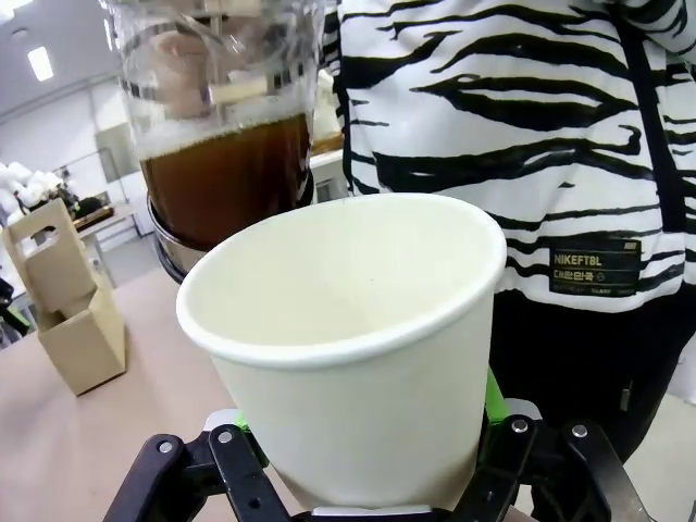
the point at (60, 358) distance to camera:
0.375 m
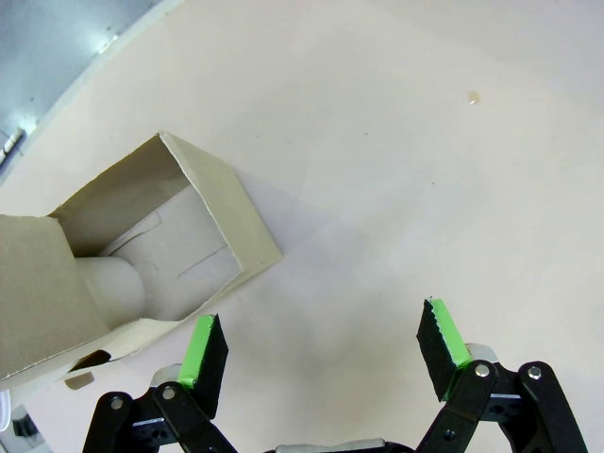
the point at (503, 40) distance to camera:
0.223 m
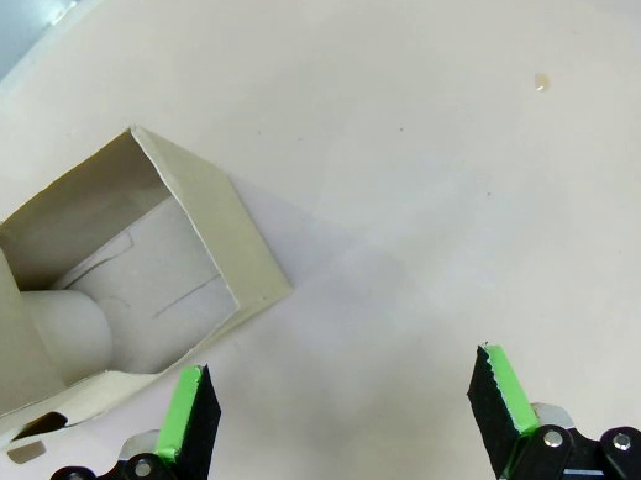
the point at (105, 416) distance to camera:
0.251 m
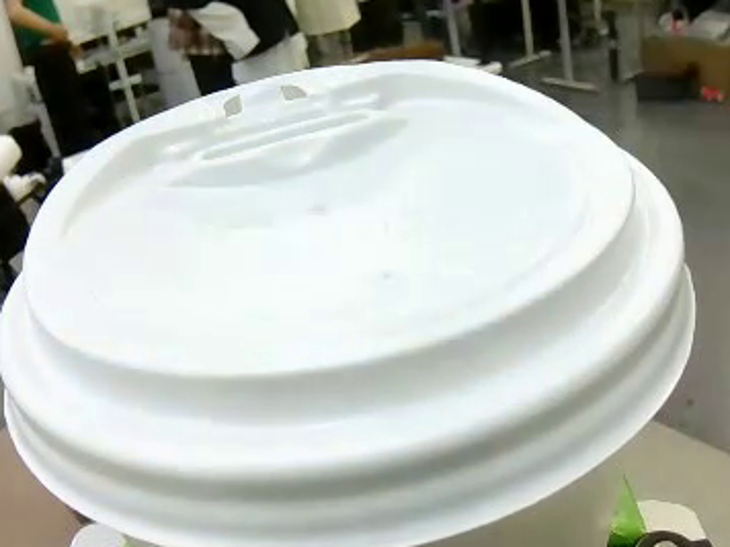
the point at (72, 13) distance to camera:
4.579 m
